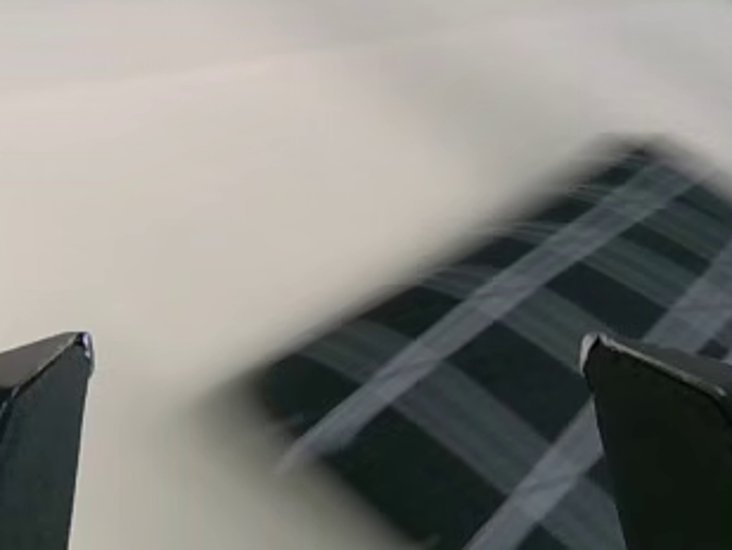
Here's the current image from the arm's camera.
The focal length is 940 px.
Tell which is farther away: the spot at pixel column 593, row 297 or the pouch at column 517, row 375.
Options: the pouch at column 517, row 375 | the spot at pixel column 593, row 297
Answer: the spot at pixel column 593, row 297
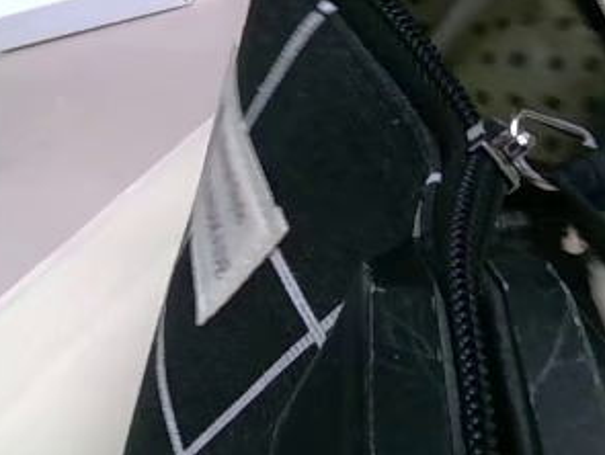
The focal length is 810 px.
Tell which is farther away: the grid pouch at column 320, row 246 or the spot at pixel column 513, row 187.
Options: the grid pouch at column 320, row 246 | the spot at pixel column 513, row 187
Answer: the grid pouch at column 320, row 246
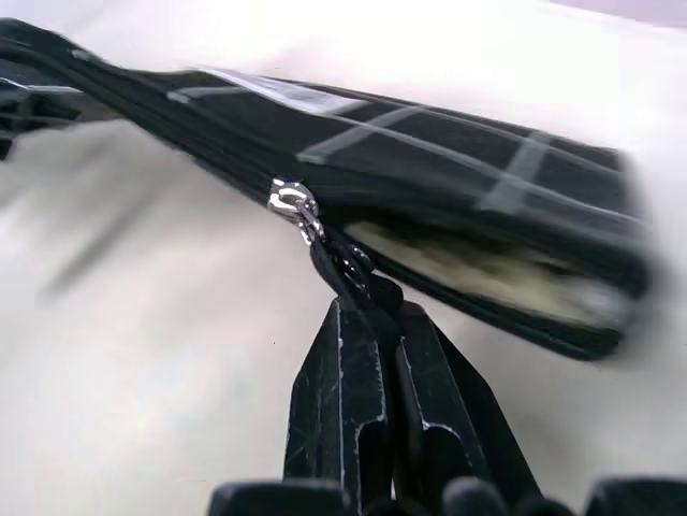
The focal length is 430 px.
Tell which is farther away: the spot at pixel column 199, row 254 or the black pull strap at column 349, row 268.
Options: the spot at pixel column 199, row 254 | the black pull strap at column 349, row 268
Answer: the spot at pixel column 199, row 254
